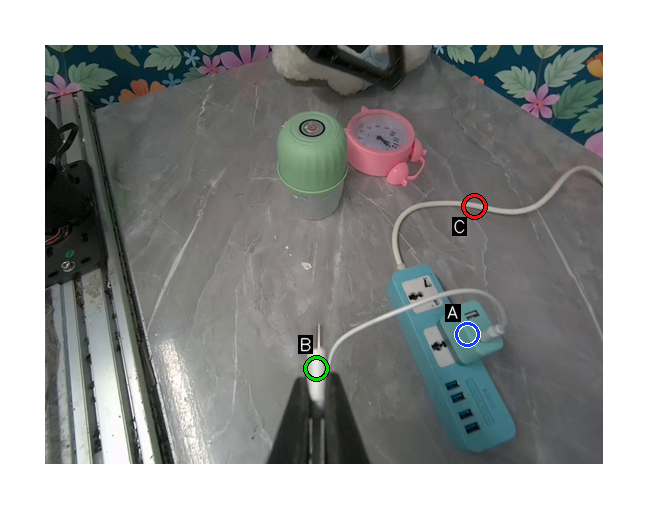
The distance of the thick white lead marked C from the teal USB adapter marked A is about 22.6 centimetres.
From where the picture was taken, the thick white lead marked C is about 38.8 centimetres away.
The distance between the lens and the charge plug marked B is 8.8 centimetres.
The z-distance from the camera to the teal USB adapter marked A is 22.5 centimetres.
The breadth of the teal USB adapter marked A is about 4.1 centimetres.
